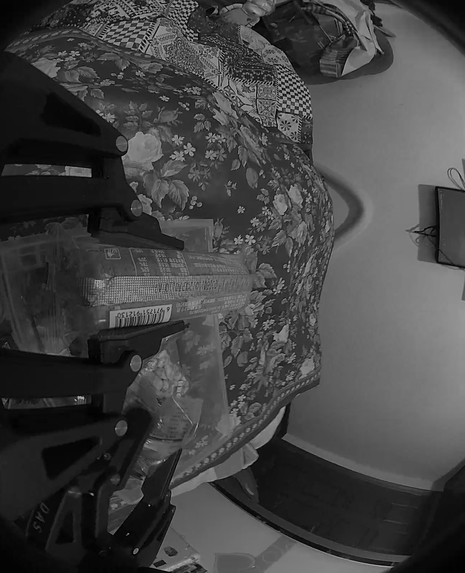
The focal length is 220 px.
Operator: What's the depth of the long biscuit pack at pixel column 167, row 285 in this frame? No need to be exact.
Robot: about 0.09 m
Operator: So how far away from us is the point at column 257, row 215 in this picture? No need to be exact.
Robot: about 0.28 m
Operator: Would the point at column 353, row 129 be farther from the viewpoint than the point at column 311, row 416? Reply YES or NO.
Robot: NO
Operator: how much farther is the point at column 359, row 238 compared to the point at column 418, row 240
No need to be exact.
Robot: about 0.25 m
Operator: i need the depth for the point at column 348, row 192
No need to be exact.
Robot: about 1.05 m
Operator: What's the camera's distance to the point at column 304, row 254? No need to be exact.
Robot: about 0.40 m
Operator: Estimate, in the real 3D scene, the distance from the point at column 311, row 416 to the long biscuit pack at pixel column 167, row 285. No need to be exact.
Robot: about 2.06 m
